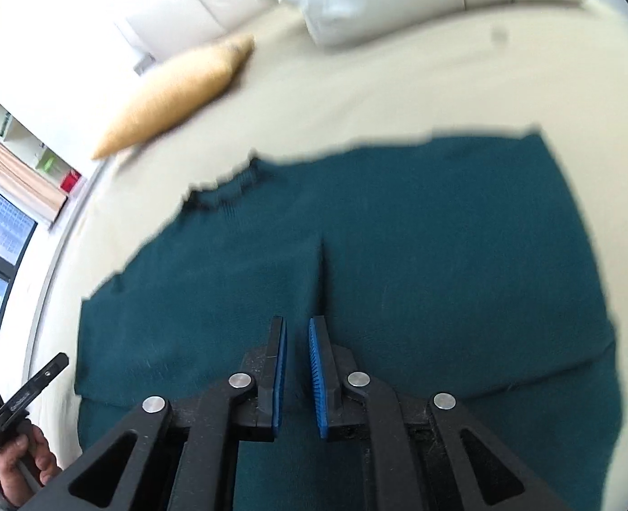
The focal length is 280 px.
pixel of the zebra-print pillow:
Not in view.
